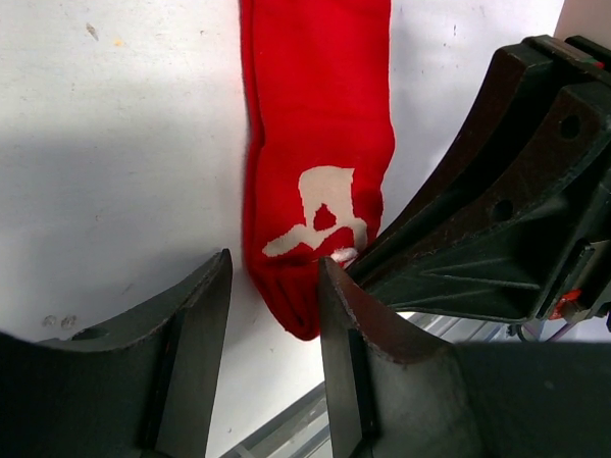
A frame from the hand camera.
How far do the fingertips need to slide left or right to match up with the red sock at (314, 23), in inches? 0.6 to the right
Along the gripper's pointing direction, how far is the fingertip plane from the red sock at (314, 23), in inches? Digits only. 3.3
